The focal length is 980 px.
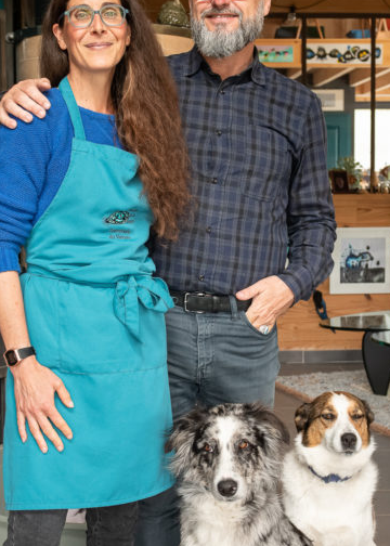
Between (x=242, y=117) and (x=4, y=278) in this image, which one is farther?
(x=242, y=117)

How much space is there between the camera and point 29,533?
194 centimetres

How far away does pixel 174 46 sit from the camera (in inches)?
151

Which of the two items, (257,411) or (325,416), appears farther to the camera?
(325,416)

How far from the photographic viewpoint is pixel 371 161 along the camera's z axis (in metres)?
8.75

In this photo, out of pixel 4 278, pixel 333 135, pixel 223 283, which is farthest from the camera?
pixel 333 135

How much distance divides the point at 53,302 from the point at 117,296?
0.13 meters

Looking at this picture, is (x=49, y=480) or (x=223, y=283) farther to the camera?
(x=223, y=283)

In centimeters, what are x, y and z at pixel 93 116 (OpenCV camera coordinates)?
(-21, -32, 201)

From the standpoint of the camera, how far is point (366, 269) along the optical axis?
305 inches

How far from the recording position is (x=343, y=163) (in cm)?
836

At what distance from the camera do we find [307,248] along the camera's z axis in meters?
2.43

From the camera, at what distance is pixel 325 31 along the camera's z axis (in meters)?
8.70

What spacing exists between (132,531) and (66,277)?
1.96ft

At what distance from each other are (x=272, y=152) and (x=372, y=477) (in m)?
0.95

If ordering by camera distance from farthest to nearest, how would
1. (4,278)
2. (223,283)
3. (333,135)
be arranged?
(333,135) → (223,283) → (4,278)

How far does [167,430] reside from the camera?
6.99 ft

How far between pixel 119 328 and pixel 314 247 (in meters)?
0.65

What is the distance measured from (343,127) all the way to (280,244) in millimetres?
6536

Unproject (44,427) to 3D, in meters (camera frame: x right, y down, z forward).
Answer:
(-0.30, 0.31, 1.94)

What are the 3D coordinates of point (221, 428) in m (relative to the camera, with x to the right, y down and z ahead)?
(0.06, 0.33, 2.08)

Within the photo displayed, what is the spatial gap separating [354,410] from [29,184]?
114cm

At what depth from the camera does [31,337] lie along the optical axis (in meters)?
1.96
